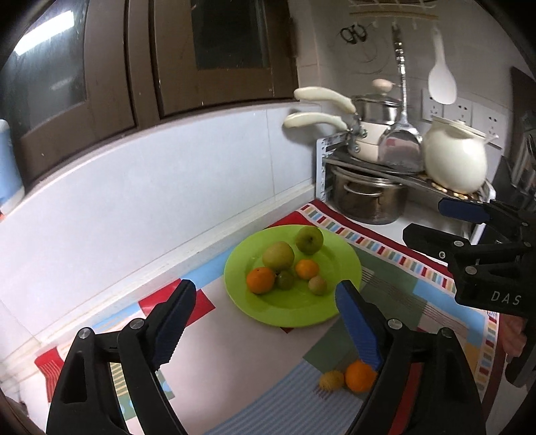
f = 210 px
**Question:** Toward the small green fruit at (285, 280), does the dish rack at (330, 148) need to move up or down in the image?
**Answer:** down

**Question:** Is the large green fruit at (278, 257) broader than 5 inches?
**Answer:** no

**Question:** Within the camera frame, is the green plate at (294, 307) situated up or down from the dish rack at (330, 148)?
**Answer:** down

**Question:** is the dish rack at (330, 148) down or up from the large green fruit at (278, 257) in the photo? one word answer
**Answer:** up

